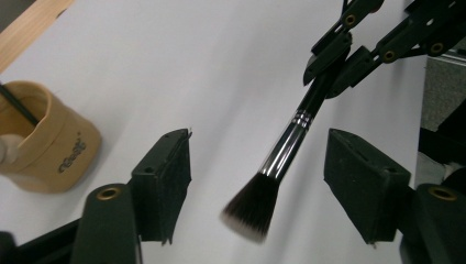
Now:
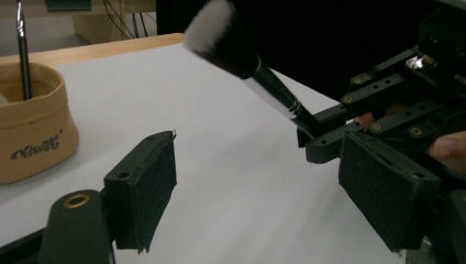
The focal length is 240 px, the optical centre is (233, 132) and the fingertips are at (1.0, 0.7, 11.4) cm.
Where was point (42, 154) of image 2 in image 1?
[78, 158]
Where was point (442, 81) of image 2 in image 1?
out of view
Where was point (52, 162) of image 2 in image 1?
[89, 159]
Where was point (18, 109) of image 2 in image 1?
[35, 138]
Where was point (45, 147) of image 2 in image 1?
[77, 152]
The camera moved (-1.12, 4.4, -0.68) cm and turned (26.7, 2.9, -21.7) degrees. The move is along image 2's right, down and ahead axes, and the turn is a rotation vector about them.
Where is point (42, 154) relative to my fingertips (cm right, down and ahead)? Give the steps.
In image 1: (78, 158)
Lens distortion: small
Without the rotation = (78, 158) rotated by (-26.7, -2.9, 21.7) degrees = (20, 210)
Disparity in y = 210 − 154 = 56 px
Pixels from centre = 210 − 132 = 78 px
Depth = (focal length × move down − pixels from centre × move ahead) / disparity = (240 × 4.4 − 78 × (-0.68)) / 56 = (1056 − (-53.04)) / 56 = 1109.04 / 56 = 19.8 cm
Right of the camera ≈ -16.0 cm
Down from the camera ≈ 1.9 cm
Offset = (right, down, depth) − fingertips = (-16.0, 1.9, 19.8) − (1.0, 0.7, 11.4) = (-17.0, 1.2, 8.4) cm
Is that point where the fingertips would close? no
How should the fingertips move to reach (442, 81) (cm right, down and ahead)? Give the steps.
In image 1: out of view, so can't triangulate
Depth by eye ≈ 16.2 cm
Right of the camera ≈ 14.3 cm
Down from the camera ≈ -3.4 cm
Offset = (right, down, depth) − fingertips = (14.3, -3.4, 16.2) − (1.0, 0.7, 11.4) = (13.3, -4.1, 4.8) cm
Is that point where the fingertips would close? no
